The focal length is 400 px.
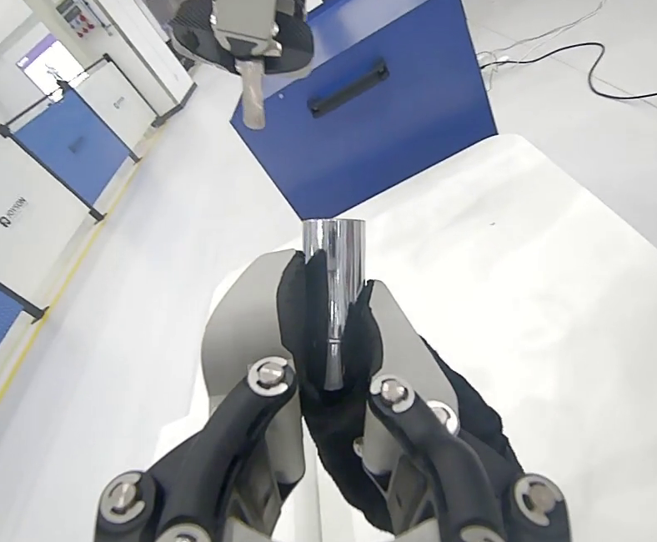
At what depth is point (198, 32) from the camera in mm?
161

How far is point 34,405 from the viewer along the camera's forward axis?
7.096ft

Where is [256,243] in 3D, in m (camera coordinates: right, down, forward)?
(-0.379, -0.141, 2.124)

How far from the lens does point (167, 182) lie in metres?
3.753

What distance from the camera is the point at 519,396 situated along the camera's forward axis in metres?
0.351

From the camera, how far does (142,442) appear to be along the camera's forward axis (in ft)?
4.973

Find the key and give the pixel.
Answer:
[253, 96]

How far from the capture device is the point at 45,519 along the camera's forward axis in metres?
1.495

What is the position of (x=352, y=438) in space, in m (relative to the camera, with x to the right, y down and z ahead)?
(0.007, 0.046, 0.108)

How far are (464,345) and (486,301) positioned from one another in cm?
6.1

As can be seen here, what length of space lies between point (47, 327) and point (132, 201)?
1524 mm

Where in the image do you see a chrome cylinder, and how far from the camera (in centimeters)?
[337,287], 11.4 centimeters

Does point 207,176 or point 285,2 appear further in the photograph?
point 207,176

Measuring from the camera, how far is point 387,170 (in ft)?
2.435

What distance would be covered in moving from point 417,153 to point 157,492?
2.378 ft

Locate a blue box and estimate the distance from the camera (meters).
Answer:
[375, 96], 0.662 meters

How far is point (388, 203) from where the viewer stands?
0.677 m

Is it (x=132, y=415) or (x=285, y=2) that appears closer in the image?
(x=285, y=2)

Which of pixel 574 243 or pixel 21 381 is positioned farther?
pixel 21 381

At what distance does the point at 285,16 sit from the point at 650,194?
1404 mm
